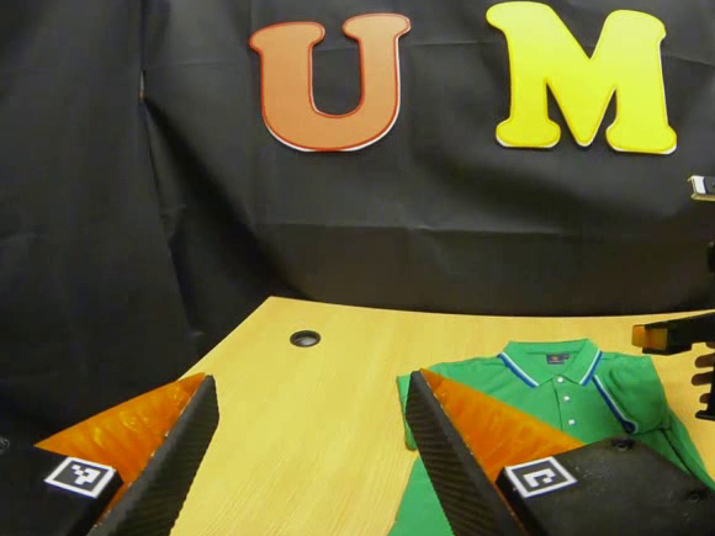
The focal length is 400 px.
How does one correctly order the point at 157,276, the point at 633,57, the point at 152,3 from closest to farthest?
the point at 633,57, the point at 152,3, the point at 157,276

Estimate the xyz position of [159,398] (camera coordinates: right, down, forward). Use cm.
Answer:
(-6.8, 5.5, 12.1)

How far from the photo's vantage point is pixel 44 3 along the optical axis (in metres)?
0.37

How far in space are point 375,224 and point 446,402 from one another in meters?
0.54

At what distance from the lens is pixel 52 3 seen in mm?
388

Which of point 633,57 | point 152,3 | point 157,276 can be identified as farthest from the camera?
point 157,276

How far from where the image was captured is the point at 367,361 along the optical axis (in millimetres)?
571

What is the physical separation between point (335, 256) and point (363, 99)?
311 mm

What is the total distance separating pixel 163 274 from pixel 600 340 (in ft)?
2.82

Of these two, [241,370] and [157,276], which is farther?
[157,276]

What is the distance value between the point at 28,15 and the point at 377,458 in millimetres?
938

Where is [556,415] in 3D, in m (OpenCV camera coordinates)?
(0.246, 0.213, 0.412)

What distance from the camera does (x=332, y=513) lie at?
31.0cm

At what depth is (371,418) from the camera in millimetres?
451

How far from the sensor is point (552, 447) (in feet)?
0.31

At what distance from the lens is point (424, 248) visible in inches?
25.62

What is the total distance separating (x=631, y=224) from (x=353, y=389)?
52.8cm

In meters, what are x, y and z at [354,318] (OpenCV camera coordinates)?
(-0.004, 0.103, 0.696)

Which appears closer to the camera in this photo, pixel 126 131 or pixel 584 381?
pixel 584 381

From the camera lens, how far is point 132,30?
0.56 metres

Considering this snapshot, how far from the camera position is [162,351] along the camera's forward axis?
0.80m

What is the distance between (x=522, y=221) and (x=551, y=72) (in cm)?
27.3

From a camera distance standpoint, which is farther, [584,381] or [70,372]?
[70,372]
